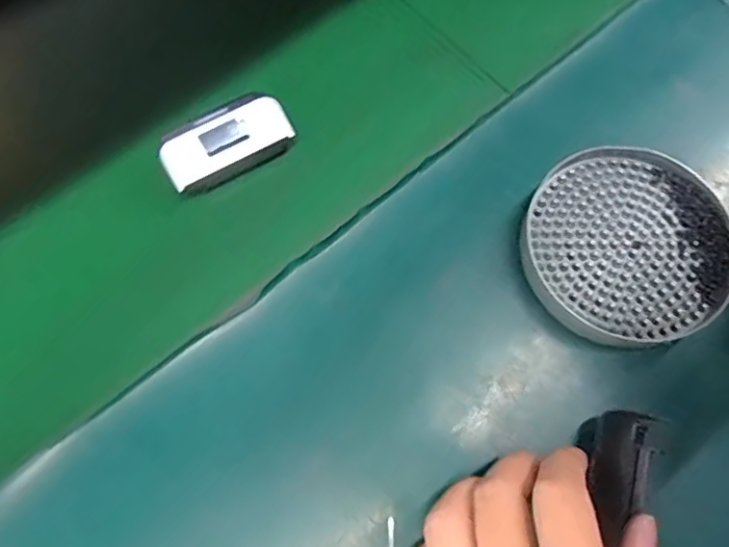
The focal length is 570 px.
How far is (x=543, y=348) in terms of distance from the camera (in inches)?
12.29

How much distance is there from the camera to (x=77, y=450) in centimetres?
28.9

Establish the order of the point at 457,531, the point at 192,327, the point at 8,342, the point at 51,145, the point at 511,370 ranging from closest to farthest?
the point at 457,531 → the point at 511,370 → the point at 8,342 → the point at 192,327 → the point at 51,145

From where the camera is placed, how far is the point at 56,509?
28.7cm

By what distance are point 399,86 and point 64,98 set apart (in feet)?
1.061

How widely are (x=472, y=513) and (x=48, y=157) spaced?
19.63 inches

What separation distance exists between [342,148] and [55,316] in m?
0.222

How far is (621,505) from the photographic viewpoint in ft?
0.852

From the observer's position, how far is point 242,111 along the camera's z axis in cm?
34.7

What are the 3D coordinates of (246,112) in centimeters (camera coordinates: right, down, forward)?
(-7.1, -9.7, 34.7)

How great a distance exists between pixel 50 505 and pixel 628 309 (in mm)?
313

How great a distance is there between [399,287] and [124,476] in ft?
0.560

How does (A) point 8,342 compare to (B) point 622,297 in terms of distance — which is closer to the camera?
(B) point 622,297

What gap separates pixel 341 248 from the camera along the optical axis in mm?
320

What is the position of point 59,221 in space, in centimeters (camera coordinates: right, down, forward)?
(-19.2, -3.3, 36.8)

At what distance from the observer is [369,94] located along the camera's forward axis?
416mm

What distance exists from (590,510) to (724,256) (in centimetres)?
17.6

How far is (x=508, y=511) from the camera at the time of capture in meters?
0.235

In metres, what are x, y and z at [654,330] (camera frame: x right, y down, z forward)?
(0.156, 0.031, 0.303)

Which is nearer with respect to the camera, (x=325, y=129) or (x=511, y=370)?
(x=511, y=370)

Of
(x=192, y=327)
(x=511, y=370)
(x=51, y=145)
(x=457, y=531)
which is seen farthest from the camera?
(x=51, y=145)

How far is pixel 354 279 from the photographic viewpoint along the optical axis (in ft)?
1.042
